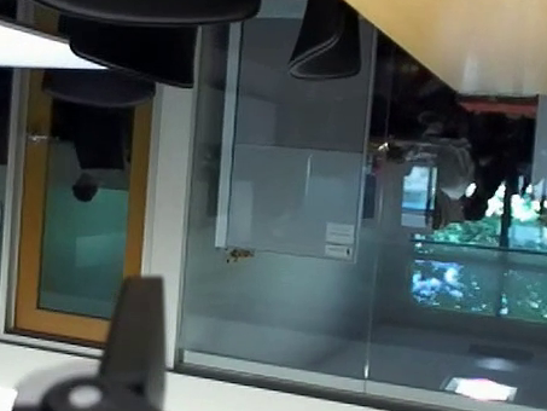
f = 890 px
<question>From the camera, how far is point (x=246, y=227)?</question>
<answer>560 cm</answer>
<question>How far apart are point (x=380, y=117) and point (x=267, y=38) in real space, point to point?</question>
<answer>87 cm</answer>
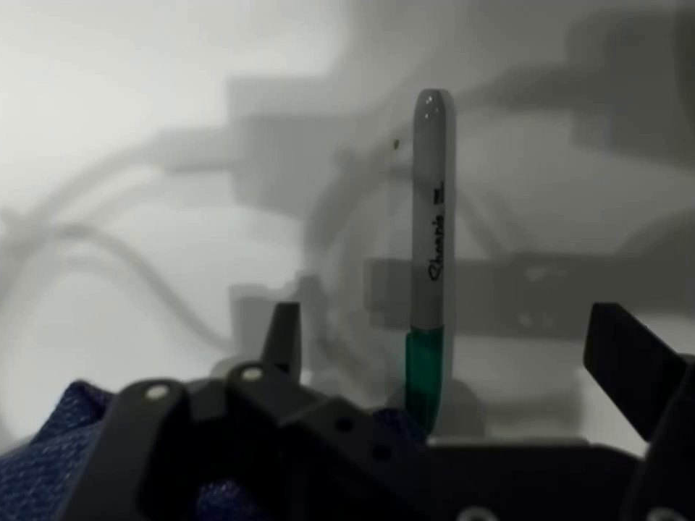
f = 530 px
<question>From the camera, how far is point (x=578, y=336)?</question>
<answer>22 cm</answer>
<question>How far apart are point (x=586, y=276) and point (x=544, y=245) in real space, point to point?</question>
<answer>2 cm</answer>
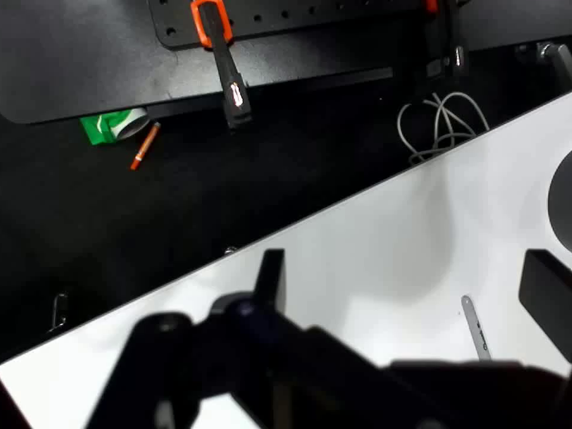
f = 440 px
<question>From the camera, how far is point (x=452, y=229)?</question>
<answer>47 cm</answer>
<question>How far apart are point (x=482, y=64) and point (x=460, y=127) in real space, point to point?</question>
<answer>18 cm</answer>
